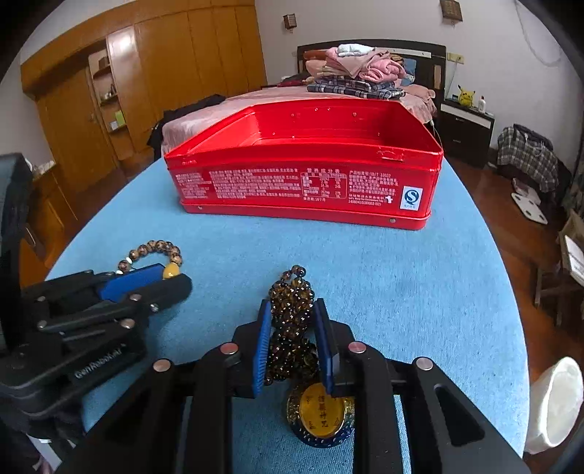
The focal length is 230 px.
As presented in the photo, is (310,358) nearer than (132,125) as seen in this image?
Yes

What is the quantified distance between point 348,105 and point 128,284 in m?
0.35

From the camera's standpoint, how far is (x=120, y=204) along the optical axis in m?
0.29

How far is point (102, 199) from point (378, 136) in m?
2.72

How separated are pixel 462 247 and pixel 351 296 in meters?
0.11

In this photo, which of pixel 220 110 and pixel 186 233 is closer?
pixel 186 233

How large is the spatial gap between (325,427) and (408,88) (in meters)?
2.17

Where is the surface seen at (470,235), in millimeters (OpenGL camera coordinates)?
(154, 11, -148)

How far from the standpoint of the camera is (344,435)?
2.90 inches

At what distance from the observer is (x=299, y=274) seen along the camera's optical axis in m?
0.14

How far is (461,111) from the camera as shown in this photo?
43.00 inches

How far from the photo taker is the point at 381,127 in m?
0.29

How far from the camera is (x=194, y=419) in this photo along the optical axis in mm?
42

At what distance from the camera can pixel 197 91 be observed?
2.35 metres

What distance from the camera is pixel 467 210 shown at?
0.17 meters

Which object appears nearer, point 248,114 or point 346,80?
point 248,114

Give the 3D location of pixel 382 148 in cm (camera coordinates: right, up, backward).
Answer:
(5.7, 6.3, -12.4)
